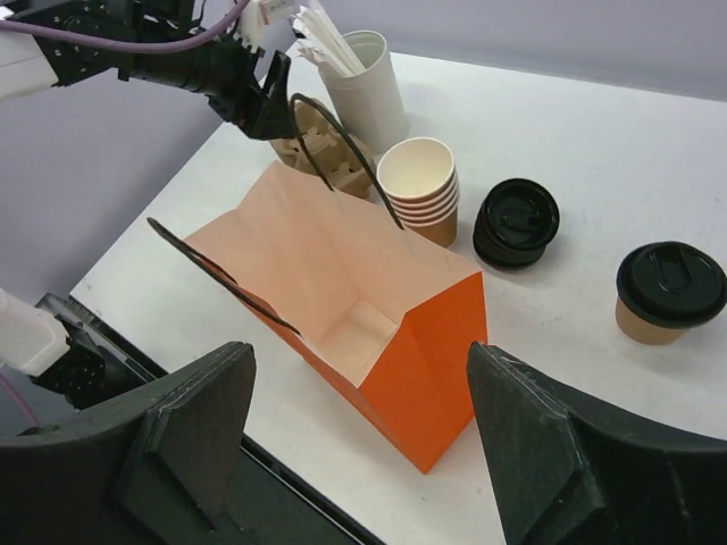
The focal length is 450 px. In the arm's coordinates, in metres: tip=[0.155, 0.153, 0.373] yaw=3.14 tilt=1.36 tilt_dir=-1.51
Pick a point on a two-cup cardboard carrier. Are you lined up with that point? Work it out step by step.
Two-cup cardboard carrier: at (357, 266)
Spot straight below the gripper: (457, 450)
Gap right in the image ≈ -0.078 m
Gap up in the image ≈ 0.175 m
Image right, in the arm's axes = (cos(yaw), sin(yaw)) = (cos(3.14), sin(3.14)) = (-1.000, 0.002)
Image up, in the arm's axes = (-sin(yaw), cos(yaw)) = (-0.002, -1.000)
Move = gap right × image right + gap up × image up = -0.078 × (-1.000, 0.002) + 0.175 × (-0.002, -1.000) = (0.078, -0.175) m
Target = tip + move = (0.155, 0.153) + (0.078, -0.175) = (0.233, -0.022) m
Distance to move = √(0.078² + (-0.175)²) = 0.192 m
Lined up (within 0.02 m)? 0.192 ≥ 0.02, so no
